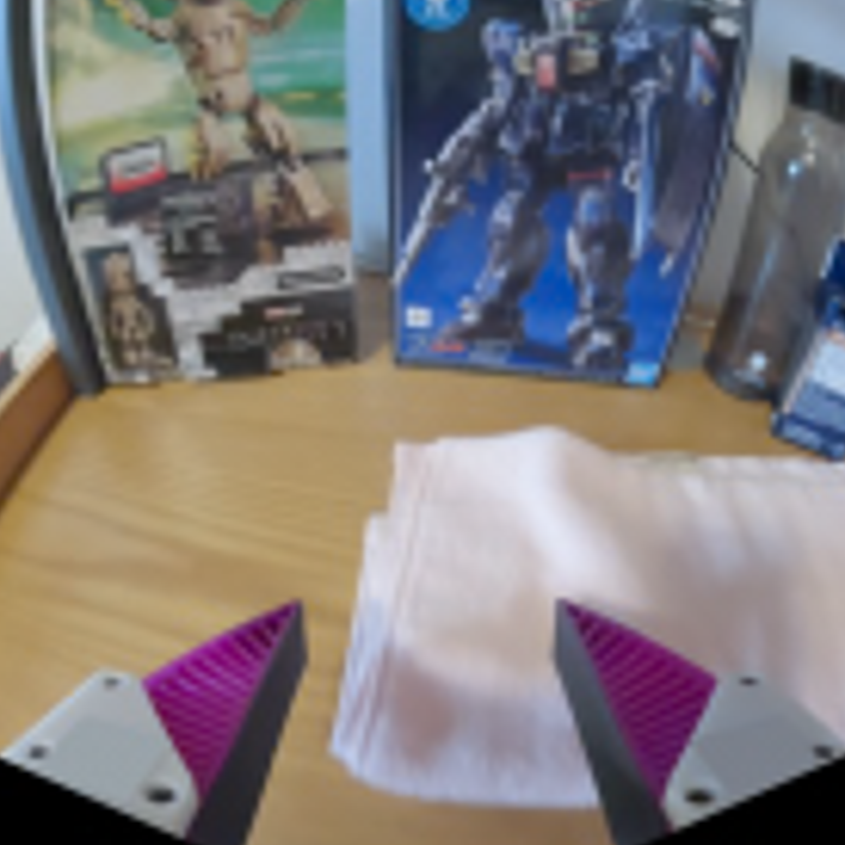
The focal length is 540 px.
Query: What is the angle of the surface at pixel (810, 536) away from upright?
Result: 89 deg
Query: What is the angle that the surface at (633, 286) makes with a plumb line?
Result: 3 deg
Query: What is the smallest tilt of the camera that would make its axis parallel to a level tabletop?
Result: 43 deg
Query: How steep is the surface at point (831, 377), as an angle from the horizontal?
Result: 89 deg
